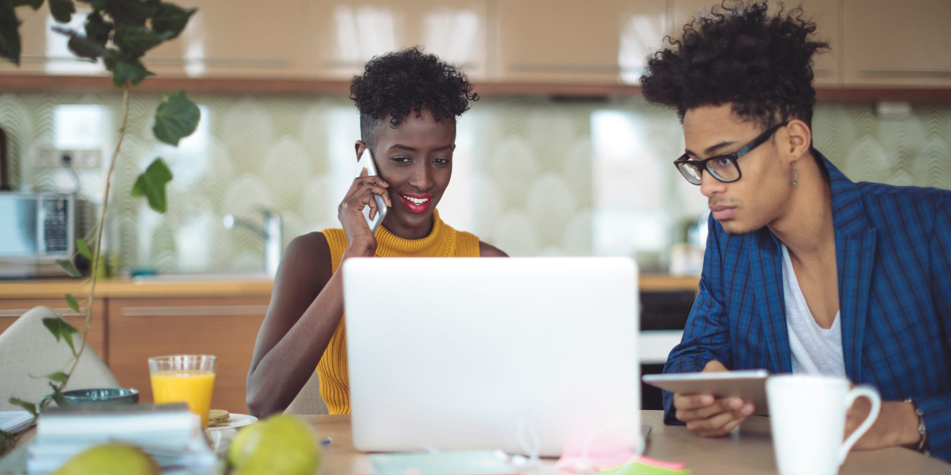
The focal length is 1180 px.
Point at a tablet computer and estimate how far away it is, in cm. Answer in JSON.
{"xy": [718, 384], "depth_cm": 134.7}
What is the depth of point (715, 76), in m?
1.721
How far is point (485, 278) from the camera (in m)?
1.268
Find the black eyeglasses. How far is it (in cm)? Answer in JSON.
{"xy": [721, 161], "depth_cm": 172.4}
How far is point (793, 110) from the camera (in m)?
1.747
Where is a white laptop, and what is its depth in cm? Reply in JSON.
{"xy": [494, 354], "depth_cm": 127.4}
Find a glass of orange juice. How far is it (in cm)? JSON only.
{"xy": [184, 381], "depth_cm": 142.2}
